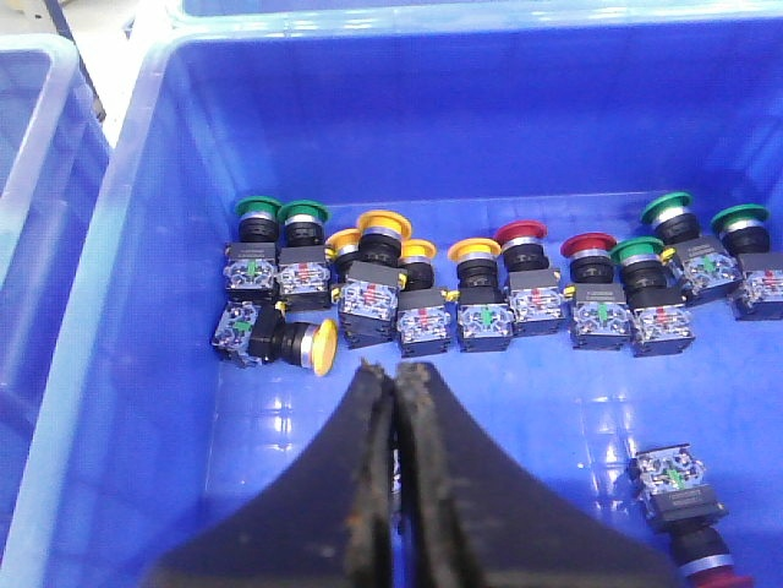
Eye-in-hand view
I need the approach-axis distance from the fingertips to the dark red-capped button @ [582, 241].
11.9 in
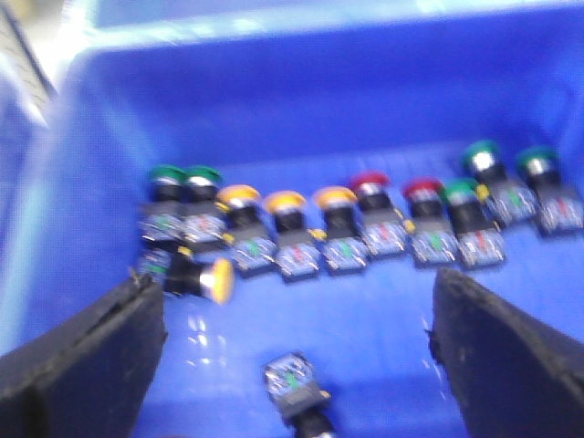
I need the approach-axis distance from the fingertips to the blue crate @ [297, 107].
11.9 in
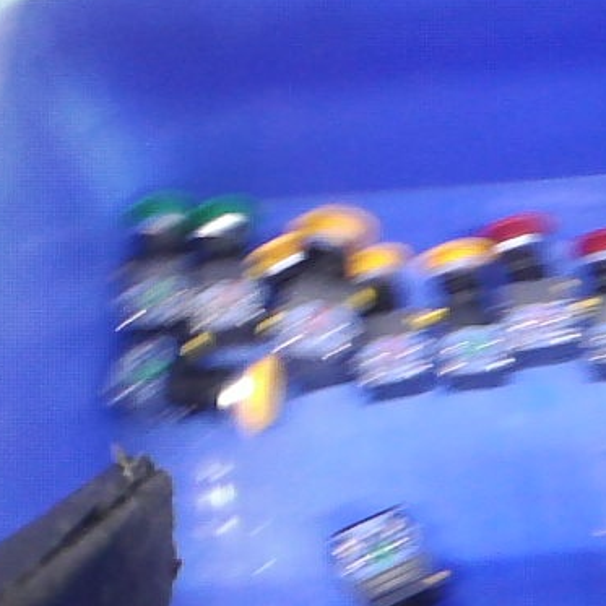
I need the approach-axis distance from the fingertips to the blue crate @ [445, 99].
12.7 in
